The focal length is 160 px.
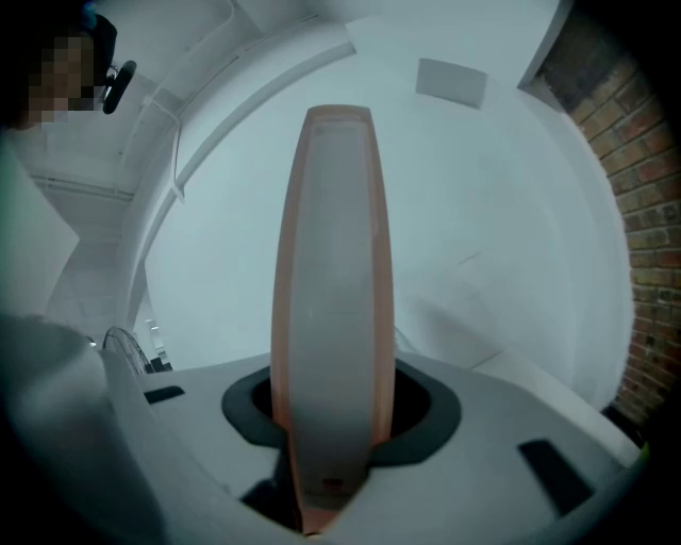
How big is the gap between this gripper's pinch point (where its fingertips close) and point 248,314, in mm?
565

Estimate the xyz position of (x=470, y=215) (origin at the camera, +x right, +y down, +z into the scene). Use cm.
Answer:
(34.3, -13.8, 34.3)

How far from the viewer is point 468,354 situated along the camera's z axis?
0.342m

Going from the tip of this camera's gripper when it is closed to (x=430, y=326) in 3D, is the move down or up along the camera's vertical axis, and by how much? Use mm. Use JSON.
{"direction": "down", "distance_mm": 100}

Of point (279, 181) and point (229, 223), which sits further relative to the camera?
point (229, 223)

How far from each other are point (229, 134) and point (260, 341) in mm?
1011

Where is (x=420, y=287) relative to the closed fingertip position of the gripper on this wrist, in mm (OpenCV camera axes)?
(213, -2, 277)

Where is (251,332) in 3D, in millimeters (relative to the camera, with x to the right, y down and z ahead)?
(-336, 245, 540)

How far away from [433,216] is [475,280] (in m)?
0.199

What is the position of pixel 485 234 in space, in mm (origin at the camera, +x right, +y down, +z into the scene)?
(382, -88, 332)

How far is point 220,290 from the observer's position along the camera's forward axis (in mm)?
591

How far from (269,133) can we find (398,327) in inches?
33.54

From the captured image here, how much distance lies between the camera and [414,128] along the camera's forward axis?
37.1cm

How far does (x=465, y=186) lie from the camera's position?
1.124 feet

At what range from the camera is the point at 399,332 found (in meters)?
0.399

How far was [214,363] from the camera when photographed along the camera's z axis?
2.080 feet

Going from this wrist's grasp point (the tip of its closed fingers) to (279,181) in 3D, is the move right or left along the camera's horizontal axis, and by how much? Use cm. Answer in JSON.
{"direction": "left", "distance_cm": 20.6}

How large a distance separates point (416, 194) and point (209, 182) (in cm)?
93.0

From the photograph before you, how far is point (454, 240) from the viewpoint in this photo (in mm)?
358

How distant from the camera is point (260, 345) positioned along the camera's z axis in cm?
52.8

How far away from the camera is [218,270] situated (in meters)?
0.591

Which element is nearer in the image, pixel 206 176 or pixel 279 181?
pixel 279 181

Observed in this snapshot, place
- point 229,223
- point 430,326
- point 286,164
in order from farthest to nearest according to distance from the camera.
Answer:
point 229,223 > point 286,164 > point 430,326

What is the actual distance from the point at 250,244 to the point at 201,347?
69.1 centimetres

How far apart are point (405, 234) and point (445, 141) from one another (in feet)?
1.063

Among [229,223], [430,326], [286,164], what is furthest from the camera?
[229,223]
